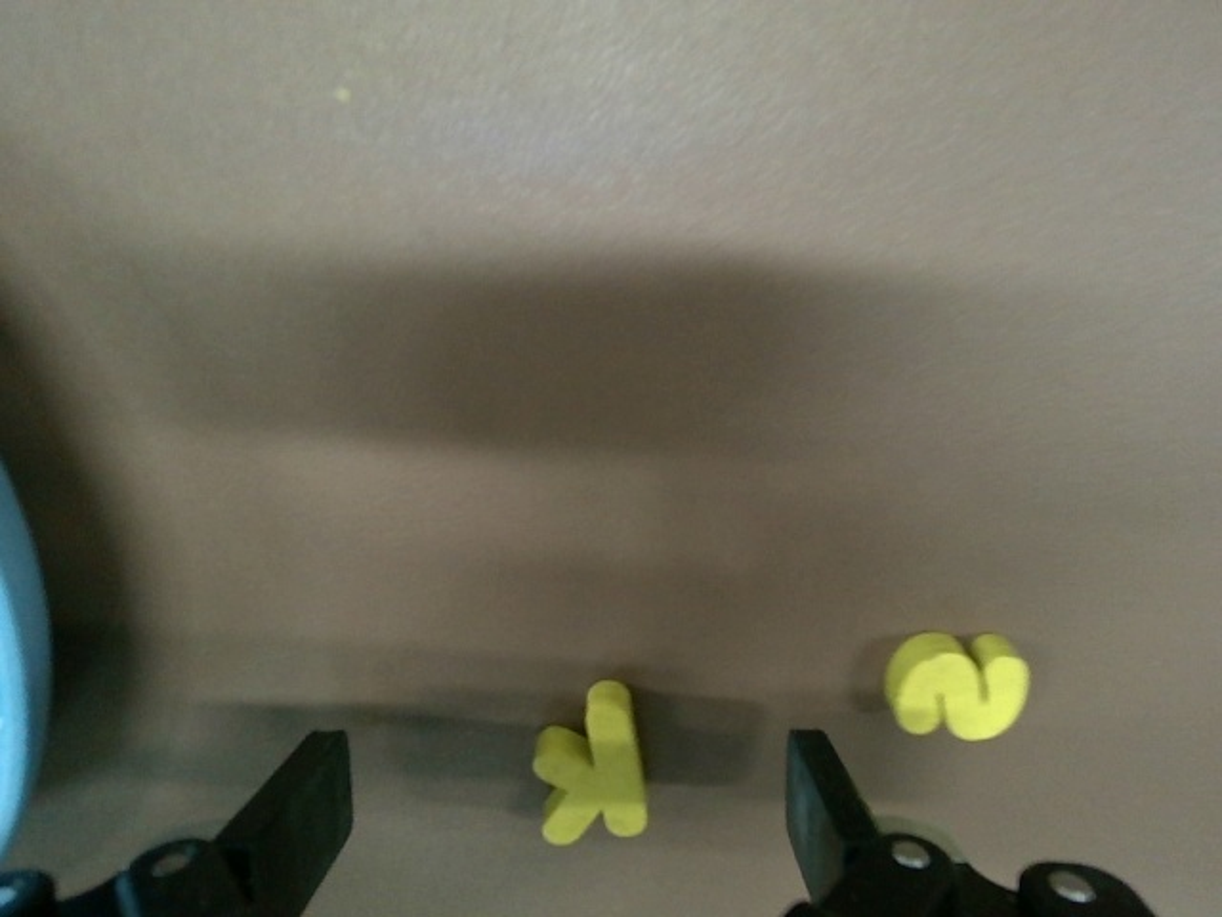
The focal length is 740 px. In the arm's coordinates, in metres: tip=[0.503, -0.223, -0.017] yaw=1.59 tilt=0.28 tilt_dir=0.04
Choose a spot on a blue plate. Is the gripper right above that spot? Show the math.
Blue plate: pixel (23, 606)
Spot straight below the gripper: (570, 746)
Offset right in the picture ≈ -0.079 m
Offset up in the picture ≈ 0.060 m
Picture right, in the arm's axes = (cos(yaw), sin(yaw)) = (cos(1.59), sin(1.59)) = (-0.019, 1.000)
Picture up, in the arm's axes = (-sin(yaw), cos(yaw)) = (-1.000, -0.019)
Move = offset right × picture right + offset up × picture up = -0.079 × (-0.019, 1.000) + 0.060 × (-1.000, -0.019) = (-0.058, -0.080) m
New position = tip + move = (0.503, -0.223) + (-0.058, -0.080) = (0.445, -0.303) m
Distance to move = √((-0.058)² + (-0.080)²) = 0.099 m
Lined up (within 0.02 m)? 0.099 ≥ 0.02, so no
